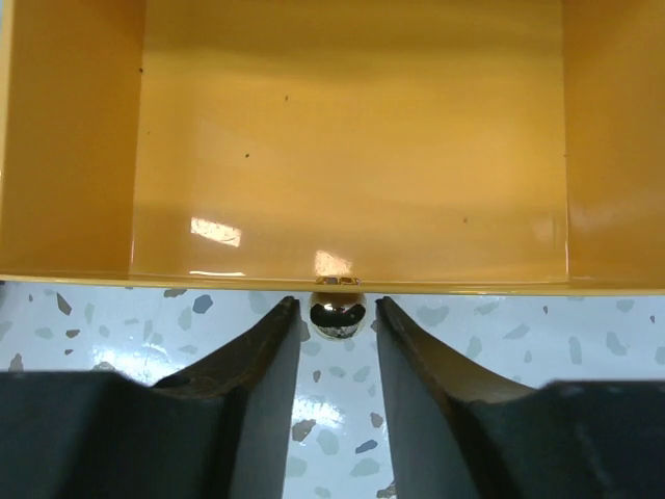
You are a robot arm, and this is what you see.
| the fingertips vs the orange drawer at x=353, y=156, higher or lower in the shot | Lower. |
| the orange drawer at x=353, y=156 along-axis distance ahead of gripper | 9cm. |
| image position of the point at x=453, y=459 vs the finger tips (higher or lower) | Lower. |
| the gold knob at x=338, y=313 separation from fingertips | 1cm. |
